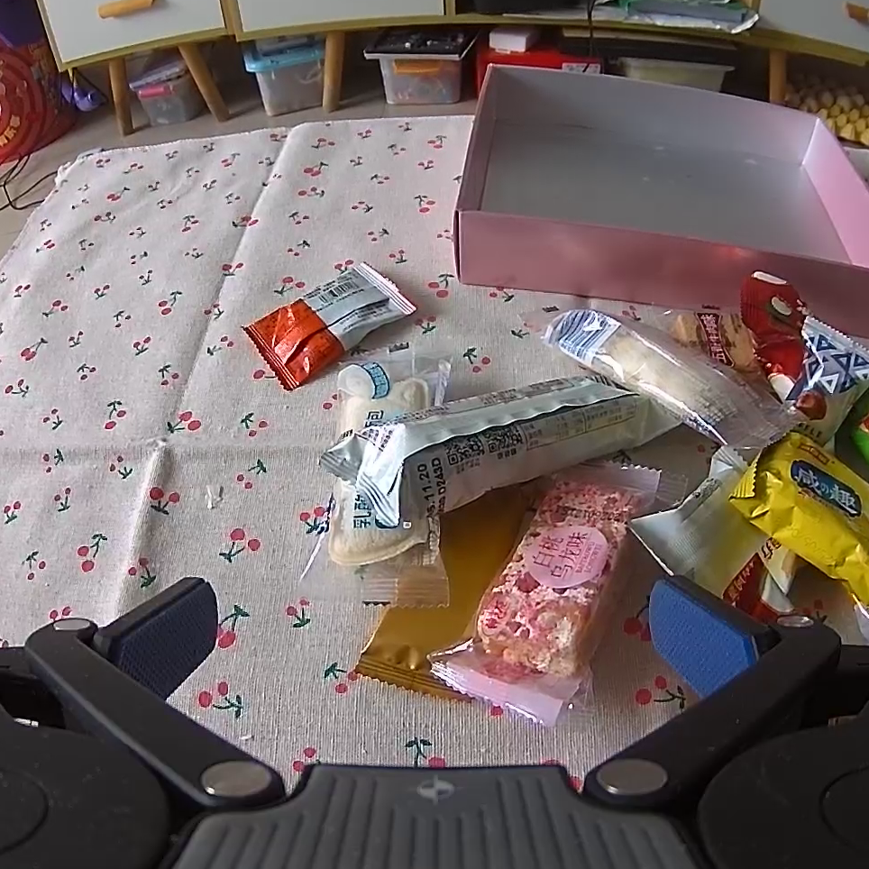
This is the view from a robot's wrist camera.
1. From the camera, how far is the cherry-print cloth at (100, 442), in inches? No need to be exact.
Somewhere near 12 inches.
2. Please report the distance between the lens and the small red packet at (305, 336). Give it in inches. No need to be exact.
Looks like 12 inches.
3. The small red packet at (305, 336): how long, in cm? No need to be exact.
Probably 7 centimeters.
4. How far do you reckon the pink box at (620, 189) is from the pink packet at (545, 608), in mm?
Best guess: 299 millimeters.
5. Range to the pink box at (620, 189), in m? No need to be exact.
Its depth is about 0.40 meters.
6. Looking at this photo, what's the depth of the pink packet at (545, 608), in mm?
I'd estimate 198 millimeters.
